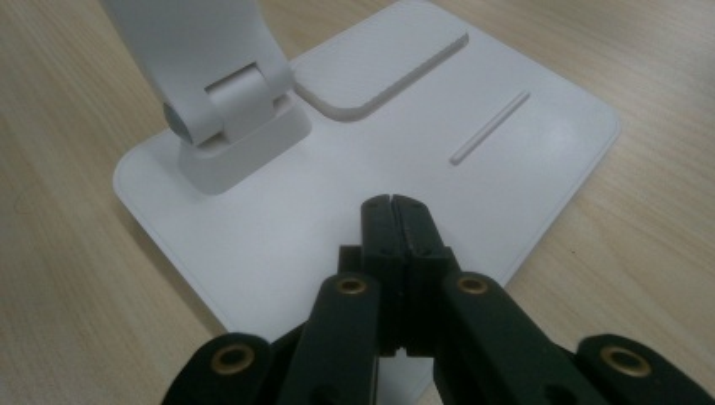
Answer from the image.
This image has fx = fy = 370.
- Which is at a greater distance from the camera, pixel (671, 110) or pixel (95, 343)?
- The farther one is pixel (671, 110).
- How far is pixel (238, 311) away from pixel (213, 334)? No need to be exact.
- I get 0.02 m.
- Find the real distance, not the image one, between pixel (467, 117) and pixel (95, 343). No need to be exact.
- The distance is about 0.15 m.
- Find the distance between pixel (238, 311) and the camera. No need to be exact.
- Somewhere near 0.10 m.
- Give me the range from the camera to pixel (354, 66). No need to be exact.
- Depth: 0.15 m.
- Which is at a greater distance from the camera, pixel (213, 334) or pixel (467, 117)?
- Pixel (467, 117) is more distant.
- Looking at this photo, what's the depth of pixel (658, 178)? No need to be exact.
- Somewhere near 0.15 m.
- I'd like to know the distance between pixel (658, 178) and pixel (671, 110). No need to be exact.
- That's roughly 0.05 m.
